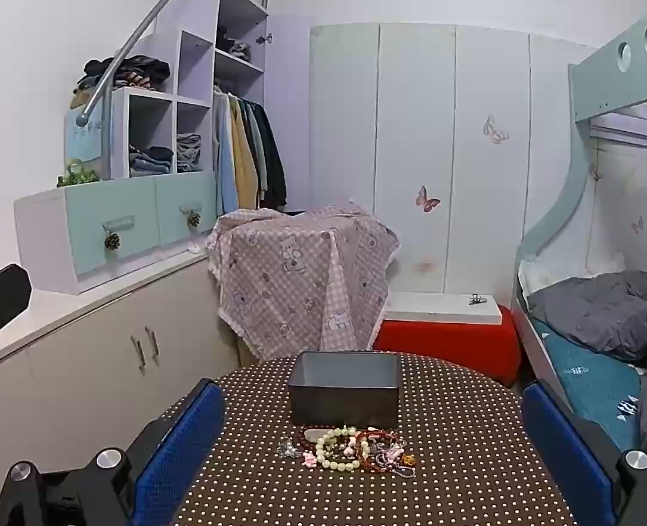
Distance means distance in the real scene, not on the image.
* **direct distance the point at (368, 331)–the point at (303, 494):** 1.3 m.
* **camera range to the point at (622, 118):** 1.3 m.
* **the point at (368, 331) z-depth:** 1.6 m.
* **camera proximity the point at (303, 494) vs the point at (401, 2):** The point at (303, 494).
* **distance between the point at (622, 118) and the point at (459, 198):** 1.0 m.
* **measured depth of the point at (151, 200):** 1.1 m.
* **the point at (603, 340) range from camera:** 1.0 m.
